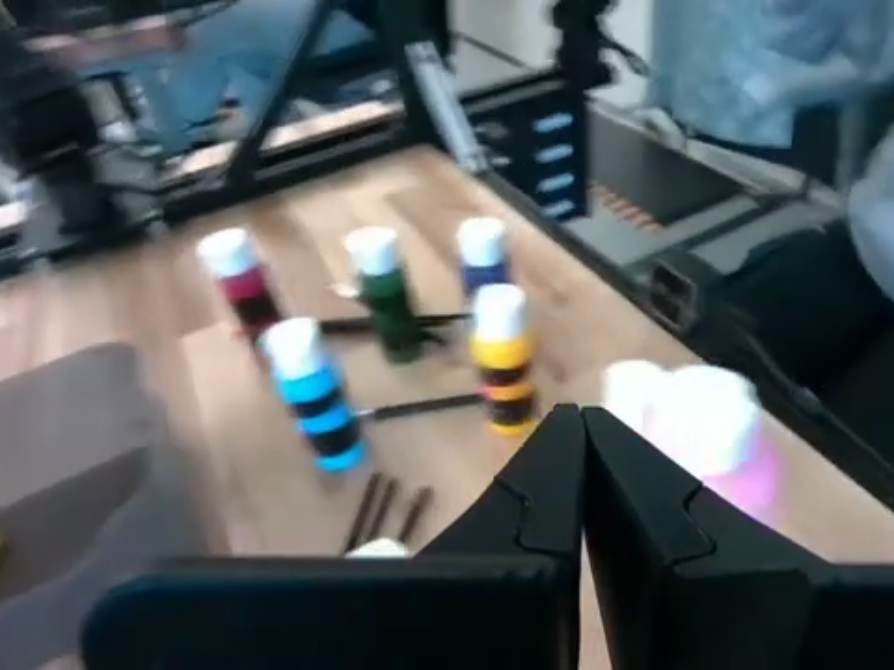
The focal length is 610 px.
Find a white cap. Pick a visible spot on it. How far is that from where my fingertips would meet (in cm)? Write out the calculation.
Where the fingertips would meet: pixel (583, 445), depth ~ 11.0 cm
White cap: pixel (371, 241), depth ~ 38.6 cm
Ahead = object depth - fingertip depth = 38.6 - 11.0 = 27.6 cm
Right of the fingertips ~ -11.0 cm
Down from the fingertips ~ -8.2 cm
Distance = sqrt(ahead**2 + right**2 + down**2) = sqrt(27.6**2 + (-11.0)**2 + (-8.2)**2) = 30.8 cm
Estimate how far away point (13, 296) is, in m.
0.549
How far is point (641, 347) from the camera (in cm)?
43.6
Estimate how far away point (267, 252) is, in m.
0.573
